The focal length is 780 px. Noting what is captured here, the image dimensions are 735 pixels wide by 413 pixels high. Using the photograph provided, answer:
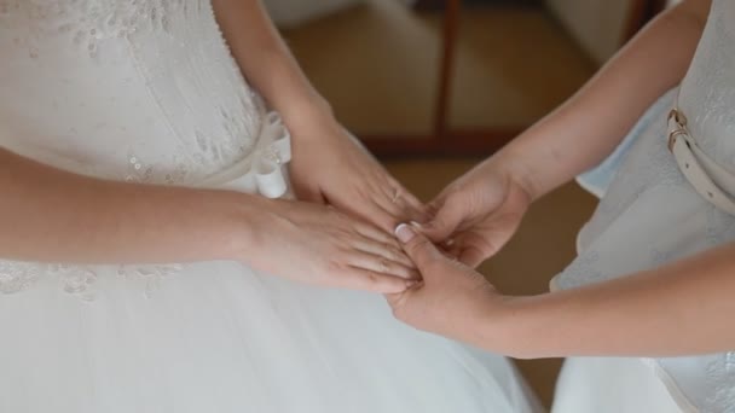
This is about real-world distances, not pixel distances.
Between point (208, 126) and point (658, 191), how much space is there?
0.48 meters

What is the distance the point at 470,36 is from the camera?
228 centimetres

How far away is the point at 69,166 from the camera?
79 cm

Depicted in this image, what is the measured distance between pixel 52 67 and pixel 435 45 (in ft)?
5.26

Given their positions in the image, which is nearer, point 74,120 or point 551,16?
point 74,120

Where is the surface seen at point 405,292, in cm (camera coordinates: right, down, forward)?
(4, 9, 85)

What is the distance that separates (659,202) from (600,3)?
1.61 metres

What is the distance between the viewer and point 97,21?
0.77 metres

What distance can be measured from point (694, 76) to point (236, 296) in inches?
20.6

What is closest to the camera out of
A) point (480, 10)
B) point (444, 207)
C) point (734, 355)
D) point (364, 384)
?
point (734, 355)

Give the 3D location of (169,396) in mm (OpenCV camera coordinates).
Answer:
(-195, 188, 771)

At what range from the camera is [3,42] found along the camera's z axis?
0.75m

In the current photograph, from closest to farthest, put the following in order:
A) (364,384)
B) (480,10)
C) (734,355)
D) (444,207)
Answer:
(734,355)
(364,384)
(444,207)
(480,10)

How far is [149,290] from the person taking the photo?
81cm

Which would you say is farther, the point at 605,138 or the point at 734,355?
the point at 605,138

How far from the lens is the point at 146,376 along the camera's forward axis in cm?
77

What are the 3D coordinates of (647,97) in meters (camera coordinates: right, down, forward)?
(0.34, -0.13, 0.96)

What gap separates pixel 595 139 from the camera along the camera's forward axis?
997 millimetres

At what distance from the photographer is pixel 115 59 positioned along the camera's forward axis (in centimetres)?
79

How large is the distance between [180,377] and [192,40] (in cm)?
36

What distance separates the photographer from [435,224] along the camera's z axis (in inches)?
38.0

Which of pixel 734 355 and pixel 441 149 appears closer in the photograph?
pixel 734 355

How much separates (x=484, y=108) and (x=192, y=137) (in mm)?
1588
